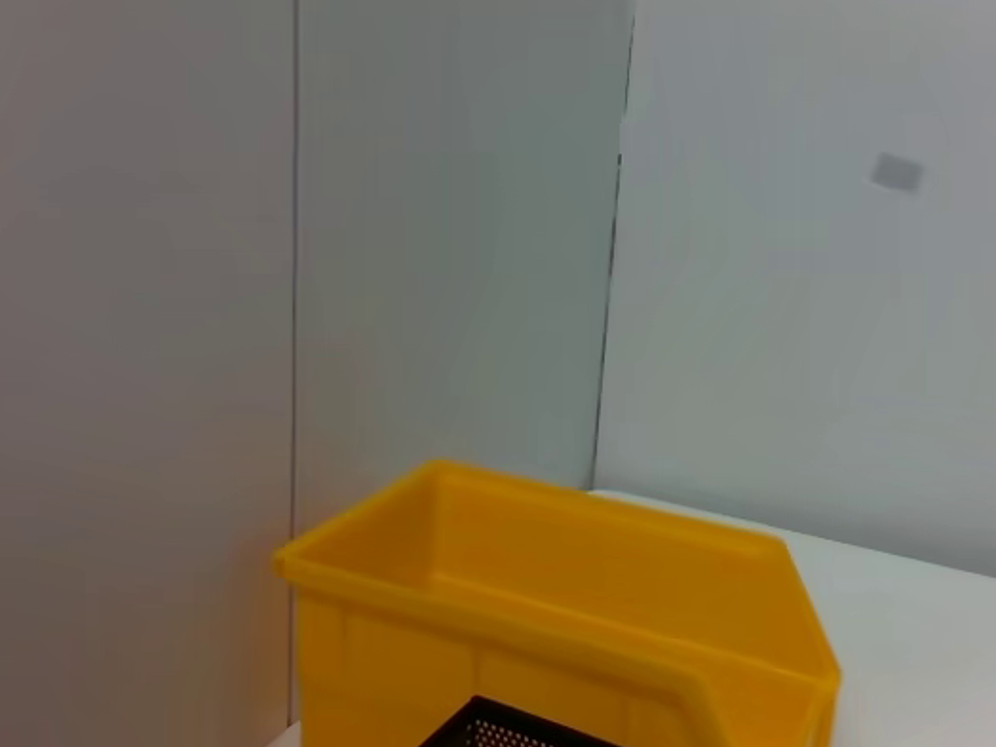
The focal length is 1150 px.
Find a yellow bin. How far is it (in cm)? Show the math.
Pixel: (658, 632)
Edge pixels: (297, 629), (831, 655)
Span in pixels = √((831 - 297)² + (655 - 629)²) = 535 px
True span ≈ 24.0 cm
Depth = focal length × true span / span in pixels = 1150 × 24.0 / 535 = 51.6 cm
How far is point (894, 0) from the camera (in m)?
0.771
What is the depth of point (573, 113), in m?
0.765
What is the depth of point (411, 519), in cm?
57.3
